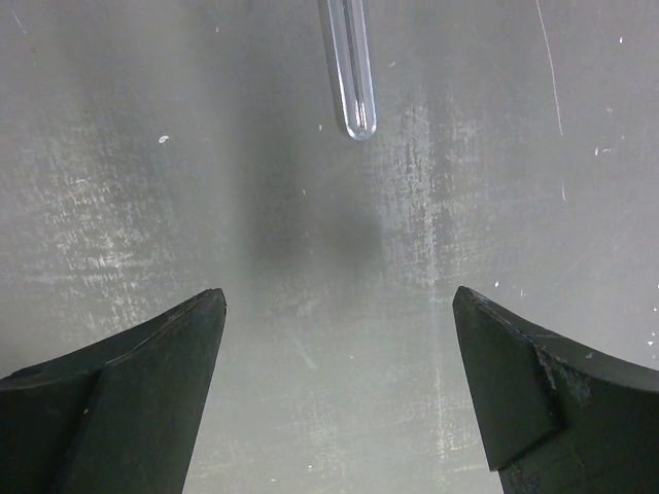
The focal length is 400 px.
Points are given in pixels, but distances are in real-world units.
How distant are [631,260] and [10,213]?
29.4 cm

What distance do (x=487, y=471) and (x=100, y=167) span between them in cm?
26.6

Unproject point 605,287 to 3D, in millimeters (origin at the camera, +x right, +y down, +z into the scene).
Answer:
(146, 22, 215)

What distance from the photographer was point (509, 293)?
8.13 inches

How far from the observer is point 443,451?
23.3 centimetres

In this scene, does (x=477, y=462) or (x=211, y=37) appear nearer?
(x=211, y=37)

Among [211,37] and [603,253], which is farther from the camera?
[603,253]

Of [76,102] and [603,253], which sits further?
[603,253]

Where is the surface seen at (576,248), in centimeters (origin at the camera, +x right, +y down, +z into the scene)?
(12.4, 0.0, 20.4)

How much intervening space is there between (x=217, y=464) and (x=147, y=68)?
0.193 meters

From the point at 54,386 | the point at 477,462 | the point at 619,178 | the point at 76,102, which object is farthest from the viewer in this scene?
the point at 477,462

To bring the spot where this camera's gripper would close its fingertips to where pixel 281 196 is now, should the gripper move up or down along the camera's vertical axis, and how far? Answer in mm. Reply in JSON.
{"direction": "up", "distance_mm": 41}

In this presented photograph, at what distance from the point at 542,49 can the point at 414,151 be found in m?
0.070

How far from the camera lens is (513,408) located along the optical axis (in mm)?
98

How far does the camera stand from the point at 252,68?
15.7cm

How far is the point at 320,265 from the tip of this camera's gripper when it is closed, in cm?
3.9

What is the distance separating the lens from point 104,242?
168mm

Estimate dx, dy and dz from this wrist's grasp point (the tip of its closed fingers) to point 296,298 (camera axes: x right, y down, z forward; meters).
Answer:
(-0.019, 0.005, 0.040)

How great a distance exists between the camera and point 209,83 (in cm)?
15.6

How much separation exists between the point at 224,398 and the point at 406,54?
18.0cm

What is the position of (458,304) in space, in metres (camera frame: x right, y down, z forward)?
(0.044, 0.020, 0.144)

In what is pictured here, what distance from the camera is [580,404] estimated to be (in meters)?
0.070

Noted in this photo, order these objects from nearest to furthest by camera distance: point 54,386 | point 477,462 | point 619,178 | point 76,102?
point 54,386, point 76,102, point 619,178, point 477,462

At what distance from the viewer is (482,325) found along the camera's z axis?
0.389ft

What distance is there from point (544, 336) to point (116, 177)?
0.528 ft

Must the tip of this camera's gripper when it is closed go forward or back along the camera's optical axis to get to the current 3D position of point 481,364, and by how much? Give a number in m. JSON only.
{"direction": "back", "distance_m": 0.029}

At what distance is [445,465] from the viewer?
0.237m
